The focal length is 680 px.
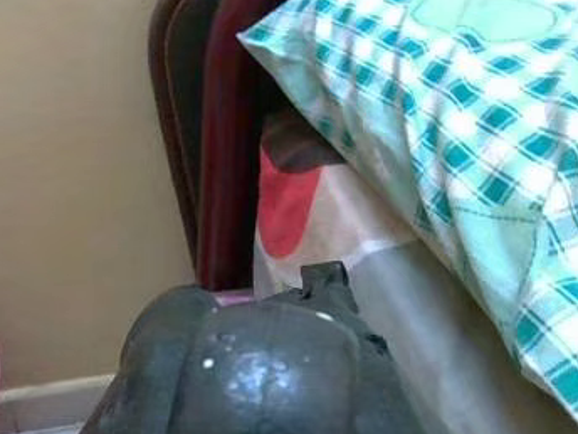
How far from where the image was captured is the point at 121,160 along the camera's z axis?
74.6 centimetres

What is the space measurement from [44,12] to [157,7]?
0.106 m

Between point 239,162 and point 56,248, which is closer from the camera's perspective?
point 239,162

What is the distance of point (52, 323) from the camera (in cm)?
84.5

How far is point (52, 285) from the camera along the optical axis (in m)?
0.812

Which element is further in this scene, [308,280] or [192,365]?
[308,280]

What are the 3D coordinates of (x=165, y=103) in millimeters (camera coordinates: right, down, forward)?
(-123, -112, 680)

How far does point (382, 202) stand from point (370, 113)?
60 mm

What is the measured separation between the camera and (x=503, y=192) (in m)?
0.341

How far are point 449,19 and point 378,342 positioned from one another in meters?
0.377

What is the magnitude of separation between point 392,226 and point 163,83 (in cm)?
32.0

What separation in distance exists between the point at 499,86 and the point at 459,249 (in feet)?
0.291

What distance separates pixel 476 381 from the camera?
35.7 cm

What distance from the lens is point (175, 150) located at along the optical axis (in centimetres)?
71.2

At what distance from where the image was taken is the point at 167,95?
26.48 inches

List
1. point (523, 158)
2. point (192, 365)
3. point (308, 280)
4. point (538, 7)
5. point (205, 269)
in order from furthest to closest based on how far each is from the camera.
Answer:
point (205, 269)
point (538, 7)
point (523, 158)
point (308, 280)
point (192, 365)

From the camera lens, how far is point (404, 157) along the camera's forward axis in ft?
1.301

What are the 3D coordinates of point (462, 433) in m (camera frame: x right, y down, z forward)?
(0.086, 0.108, 0.352)

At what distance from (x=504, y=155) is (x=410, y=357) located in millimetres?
120

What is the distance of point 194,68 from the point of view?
653 mm

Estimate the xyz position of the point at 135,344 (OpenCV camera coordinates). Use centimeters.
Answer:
(-1.7, 1.4, 7.4)

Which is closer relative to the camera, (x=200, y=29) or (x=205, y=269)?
(x=200, y=29)

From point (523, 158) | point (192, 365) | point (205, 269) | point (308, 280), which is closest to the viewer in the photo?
point (192, 365)
